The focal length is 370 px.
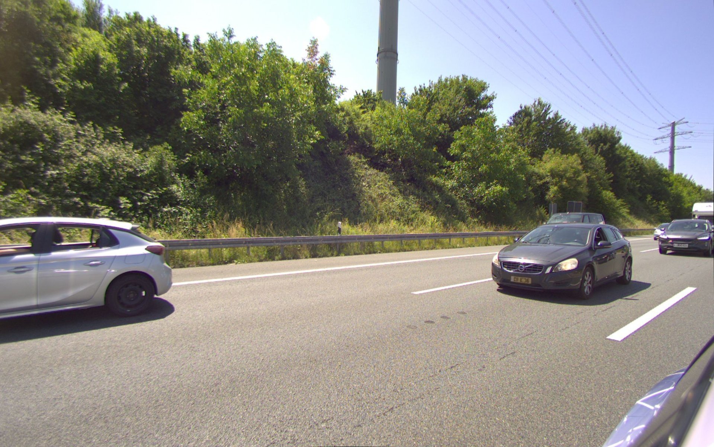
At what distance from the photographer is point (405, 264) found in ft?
39.8

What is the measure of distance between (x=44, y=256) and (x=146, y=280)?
1.27 m

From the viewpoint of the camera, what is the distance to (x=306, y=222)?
60.1 feet

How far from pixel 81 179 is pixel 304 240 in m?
8.18

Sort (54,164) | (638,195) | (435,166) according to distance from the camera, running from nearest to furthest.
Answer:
(54,164), (435,166), (638,195)

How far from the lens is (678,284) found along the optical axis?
860 cm

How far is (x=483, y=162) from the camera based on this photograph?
102ft

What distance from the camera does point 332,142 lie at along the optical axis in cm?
2455

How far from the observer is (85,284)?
5.19 metres

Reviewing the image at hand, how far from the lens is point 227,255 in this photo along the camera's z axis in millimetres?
12431

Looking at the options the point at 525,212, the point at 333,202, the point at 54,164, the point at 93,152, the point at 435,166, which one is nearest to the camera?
the point at 54,164

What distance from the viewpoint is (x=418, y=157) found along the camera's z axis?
92.1 ft

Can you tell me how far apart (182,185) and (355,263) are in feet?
27.5

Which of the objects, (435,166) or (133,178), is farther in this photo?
(435,166)

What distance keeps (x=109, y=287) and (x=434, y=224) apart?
57.3ft

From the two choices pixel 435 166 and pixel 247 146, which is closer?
pixel 247 146

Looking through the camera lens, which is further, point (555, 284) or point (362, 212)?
point (362, 212)

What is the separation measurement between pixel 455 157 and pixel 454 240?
16647 mm

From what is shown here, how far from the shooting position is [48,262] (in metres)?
4.94

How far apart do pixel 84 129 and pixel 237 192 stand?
6756 mm

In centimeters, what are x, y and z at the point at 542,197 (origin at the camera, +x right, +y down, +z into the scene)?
(2149, -229, 4167)

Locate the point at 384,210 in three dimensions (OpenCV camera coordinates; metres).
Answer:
(1.91, -0.52, 21.95)

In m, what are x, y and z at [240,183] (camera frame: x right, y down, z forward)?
(-5.97, -1.85, 19.62)
